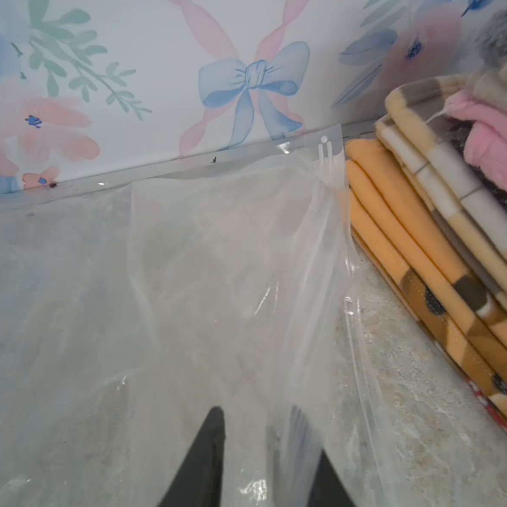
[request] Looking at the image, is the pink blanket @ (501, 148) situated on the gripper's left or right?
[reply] right
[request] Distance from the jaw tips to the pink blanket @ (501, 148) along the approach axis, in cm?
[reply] 18.5
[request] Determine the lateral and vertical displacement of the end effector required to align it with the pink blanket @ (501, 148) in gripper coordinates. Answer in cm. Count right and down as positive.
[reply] (20.1, -5.4)
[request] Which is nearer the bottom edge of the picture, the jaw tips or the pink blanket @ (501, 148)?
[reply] the jaw tips
